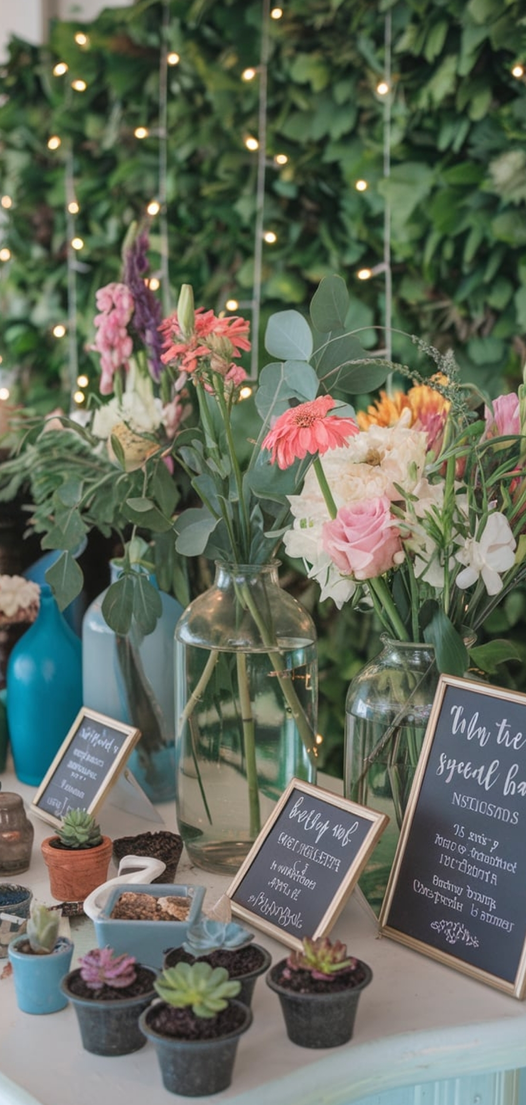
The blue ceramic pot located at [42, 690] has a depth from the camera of 1.68 meters.
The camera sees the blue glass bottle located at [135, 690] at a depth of 1.64 meters.
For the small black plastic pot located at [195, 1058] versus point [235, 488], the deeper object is point [235, 488].
